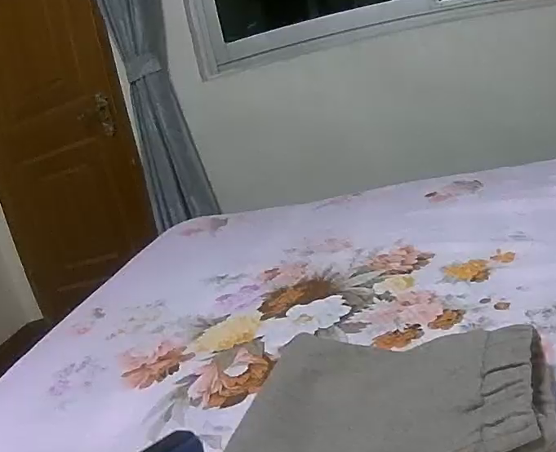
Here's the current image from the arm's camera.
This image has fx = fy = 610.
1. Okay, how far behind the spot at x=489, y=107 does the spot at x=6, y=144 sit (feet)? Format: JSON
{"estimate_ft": 2.1}
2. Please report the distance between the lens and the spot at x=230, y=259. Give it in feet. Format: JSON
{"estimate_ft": 4.1}
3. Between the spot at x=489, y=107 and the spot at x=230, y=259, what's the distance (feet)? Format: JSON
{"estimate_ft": 3.9}
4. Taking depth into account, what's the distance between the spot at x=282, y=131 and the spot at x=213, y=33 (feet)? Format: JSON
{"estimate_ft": 1.6}
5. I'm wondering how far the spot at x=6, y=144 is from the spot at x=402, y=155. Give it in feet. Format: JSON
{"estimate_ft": 5.8}
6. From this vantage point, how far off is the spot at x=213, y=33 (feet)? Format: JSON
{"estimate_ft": 7.3}
